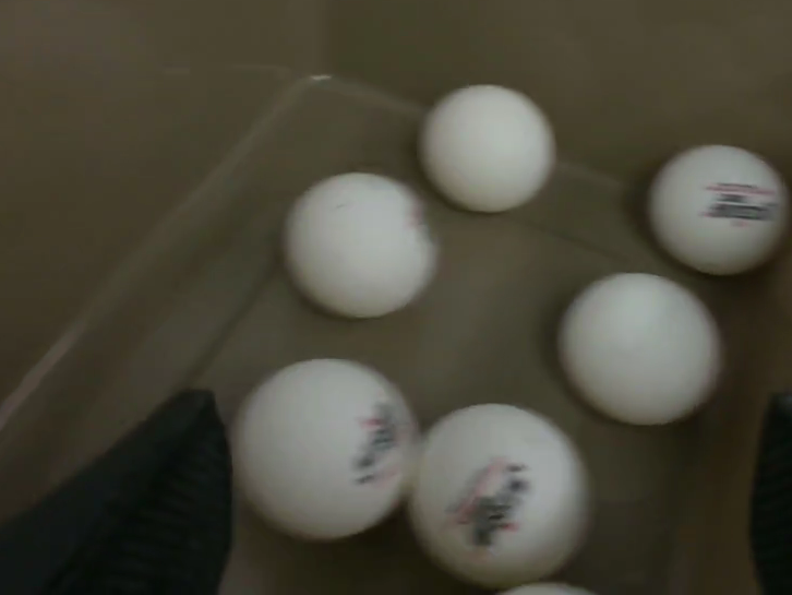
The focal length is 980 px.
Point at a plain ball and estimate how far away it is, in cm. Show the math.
Pixel: (360, 241)
Opposite edges: (332, 176), (383, 315)
Size in pixels = √((383 - 332)² + (315 - 176)²) = 148 px
Actual size ≈ 4.1 cm
Depth = focal length × actual size / size in pixels = 980 × 4.1 / 148 = 27.1 cm
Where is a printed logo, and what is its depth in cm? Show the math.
Pixel: (481, 511)
Opposite edges: (468, 535), (525, 465)
Size in pixels = √((525 - 468)² + (535 - 465)²) = 90 px
Actual size ≈ 2.0 cm
Depth = focal length × actual size / size in pixels = 980 × 2.0 / 90 = 21.8 cm
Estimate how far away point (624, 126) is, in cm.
32.8
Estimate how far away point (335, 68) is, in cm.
36.2
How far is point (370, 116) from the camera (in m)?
0.354
